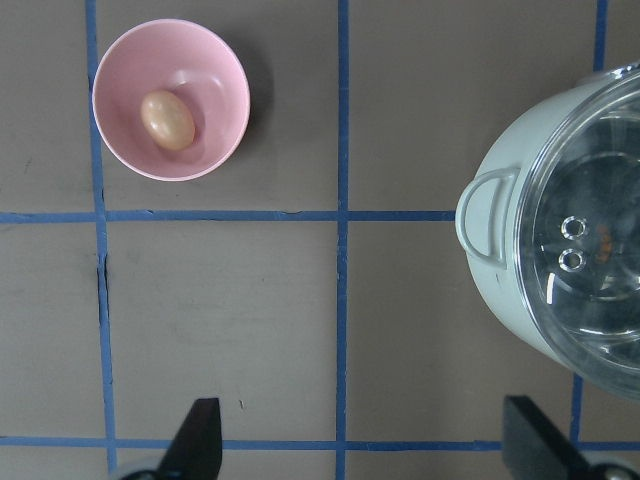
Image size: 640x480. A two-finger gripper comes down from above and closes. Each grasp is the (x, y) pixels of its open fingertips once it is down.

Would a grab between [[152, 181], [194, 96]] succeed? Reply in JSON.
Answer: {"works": true}

